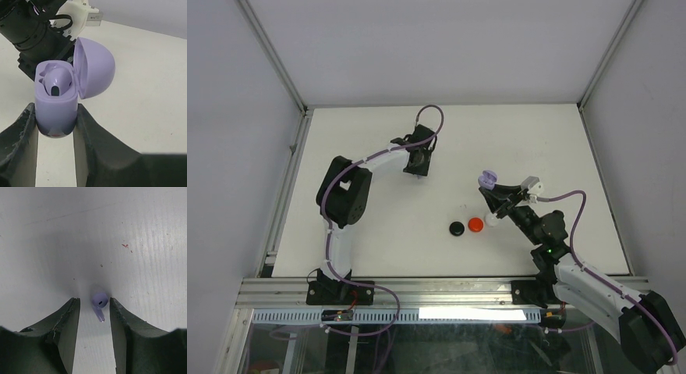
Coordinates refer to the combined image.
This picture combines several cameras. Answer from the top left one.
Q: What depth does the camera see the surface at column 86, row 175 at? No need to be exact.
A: 9 cm.
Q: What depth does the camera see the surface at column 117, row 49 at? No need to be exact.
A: 60 cm.
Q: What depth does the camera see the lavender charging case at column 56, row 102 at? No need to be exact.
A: 11 cm.
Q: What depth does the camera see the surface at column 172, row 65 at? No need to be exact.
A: 54 cm.
